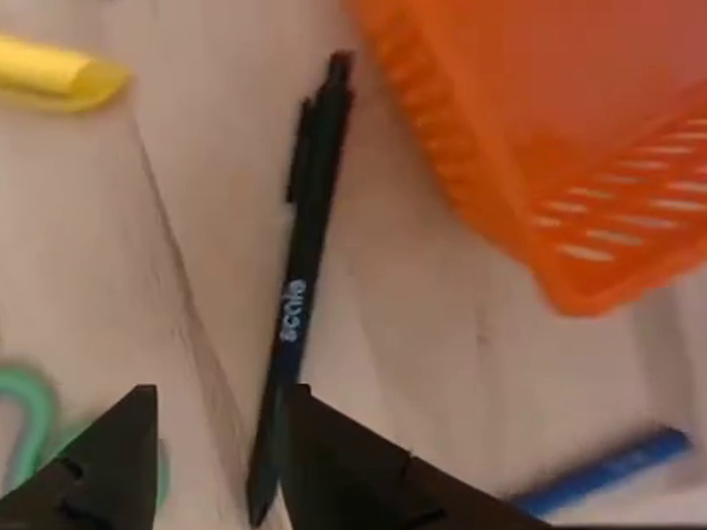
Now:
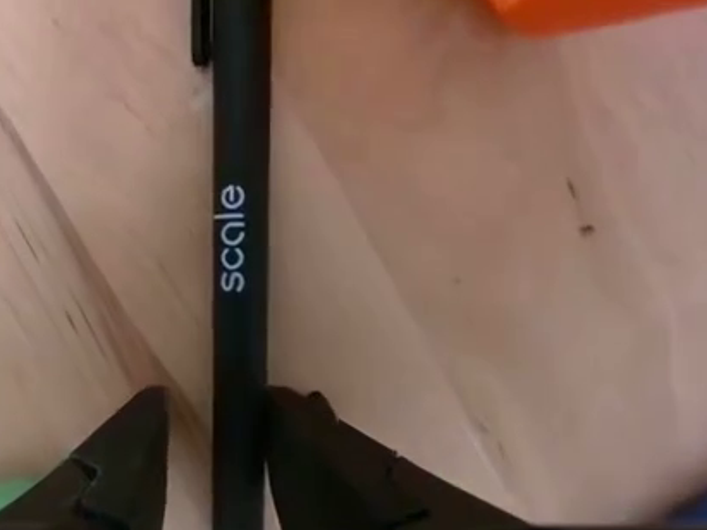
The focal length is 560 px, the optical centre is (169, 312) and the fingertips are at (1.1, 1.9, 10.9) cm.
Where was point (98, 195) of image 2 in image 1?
[208, 262]
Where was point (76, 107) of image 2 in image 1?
[207, 207]
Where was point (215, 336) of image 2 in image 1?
[271, 364]
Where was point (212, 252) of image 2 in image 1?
[276, 313]
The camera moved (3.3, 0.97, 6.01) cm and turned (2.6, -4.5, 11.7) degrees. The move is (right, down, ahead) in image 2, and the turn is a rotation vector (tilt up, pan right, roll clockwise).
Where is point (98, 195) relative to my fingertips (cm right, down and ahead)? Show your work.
In image 1: (208, 262)
Lens distortion: small
With the camera's turn undone = (208, 262) rotated by (-2.6, 4.5, -11.7) degrees = (244, 276)
Parallax in x = 244 - 98 = 146 px
Pixels from centre = 244 - 169 = 75 px
Depth = (focal length * move right - pixels from centre * move ahead) / parallax = (560 * 3.3 - 75 * 6.01) / 146 = (1848 - 450.75) / 146 = 1397.25 / 146 = 9.6 cm
Right of the camera = (x - centre x) * depth / focal length = (98 - 169) * 9.6 / 560 = -1.2 cm
Down from the camera = (y - centre y) * depth / focal length = (195 - 312) * 9.6 / 560 = -2.0 cm
Offset = (right, down, depth) - fingertips = (-1.2, -2.0, 9.6) - (1.1, 1.9, 10.9) = (-2.3, -3.9, -1.3) cm
Between the fingers? no
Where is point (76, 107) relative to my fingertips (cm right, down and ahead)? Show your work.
In image 1: (207, 207)
Lens distortion: small
With the camera's turn undone = (207, 207) rotated by (-2.6, 4.5, -11.7) degrees = (231, 222)
Parallax in x = 231 - 76 = 155 px
Pixels from centre = 231 - 169 = 62 px
Depth = (focal length * move right - pixels from centre * move ahead) / parallax = (560 * 3.3 - 62 * 6.01) / 155 = (1848 - 372.62) / 155 = 1475.38 / 155 = 9.5 cm
Right of the camera = (x - centre x) * depth / focal length = (76 - 169) * 9.5 / 560 = -1.6 cm
Down from the camera = (y - centre y) * depth / focal length = (107 - 312) * 9.5 / 560 = -3.5 cm
Offset = (right, down, depth) - fingertips = (-1.6, -3.5, 9.5) - (1.1, 1.9, 10.9) = (-2.7, -5.4, -1.4) cm
Between the fingers? no
